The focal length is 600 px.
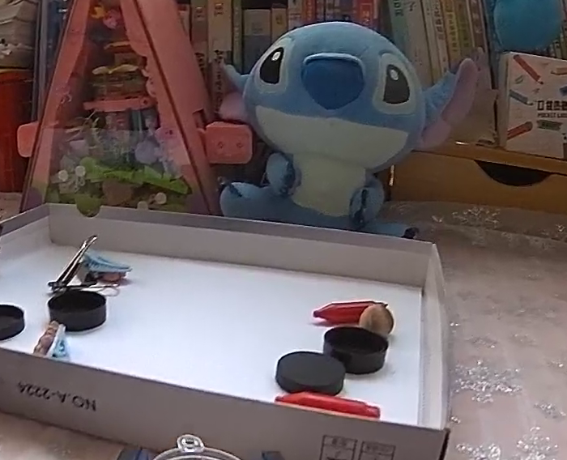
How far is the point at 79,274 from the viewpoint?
36.4 centimetres

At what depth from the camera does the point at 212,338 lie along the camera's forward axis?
31.9cm

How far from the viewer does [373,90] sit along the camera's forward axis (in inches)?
17.78

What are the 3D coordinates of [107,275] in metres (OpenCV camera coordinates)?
(-0.117, 0.029, 0.390)

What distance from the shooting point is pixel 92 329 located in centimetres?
32.0

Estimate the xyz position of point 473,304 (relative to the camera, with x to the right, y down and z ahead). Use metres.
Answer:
(0.131, 0.048, 0.398)

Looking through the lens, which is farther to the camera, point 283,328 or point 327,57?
point 327,57

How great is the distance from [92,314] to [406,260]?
0.699 ft

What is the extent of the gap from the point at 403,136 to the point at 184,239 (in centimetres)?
19.2

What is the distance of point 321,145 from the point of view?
0.47m

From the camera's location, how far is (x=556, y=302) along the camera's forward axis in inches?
16.24

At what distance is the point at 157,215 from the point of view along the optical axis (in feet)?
1.47

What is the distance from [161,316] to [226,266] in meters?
0.09

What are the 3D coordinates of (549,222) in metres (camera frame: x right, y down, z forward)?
(0.252, -0.014, 0.533)

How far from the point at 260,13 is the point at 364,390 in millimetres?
448

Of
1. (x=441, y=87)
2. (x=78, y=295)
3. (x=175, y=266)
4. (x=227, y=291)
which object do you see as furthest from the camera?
(x=441, y=87)

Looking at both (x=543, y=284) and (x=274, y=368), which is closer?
(x=274, y=368)

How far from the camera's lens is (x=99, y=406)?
8.70 inches

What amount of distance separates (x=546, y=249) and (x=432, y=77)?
21.4 cm

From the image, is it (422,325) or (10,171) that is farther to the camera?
(10,171)

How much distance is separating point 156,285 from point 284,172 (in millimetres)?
146

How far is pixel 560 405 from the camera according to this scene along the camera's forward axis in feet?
0.91

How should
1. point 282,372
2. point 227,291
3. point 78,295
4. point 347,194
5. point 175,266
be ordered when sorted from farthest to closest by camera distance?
1. point 347,194
2. point 175,266
3. point 227,291
4. point 78,295
5. point 282,372
